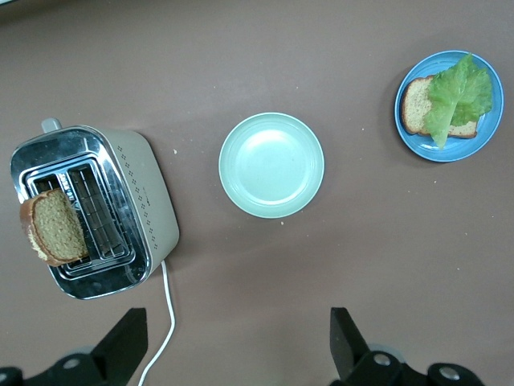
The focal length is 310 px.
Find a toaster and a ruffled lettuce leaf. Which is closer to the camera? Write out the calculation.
Toaster: pixel (106, 170), depth ~ 43.2 cm
Ruffled lettuce leaf: pixel (461, 88), depth ~ 53.7 cm
Compare the depths: 43.2 < 53.7
Closer to the camera: toaster
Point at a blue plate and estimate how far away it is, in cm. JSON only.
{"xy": [458, 149], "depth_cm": 58.8}
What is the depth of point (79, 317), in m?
0.668
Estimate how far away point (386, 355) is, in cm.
10.4
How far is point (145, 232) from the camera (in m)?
0.461
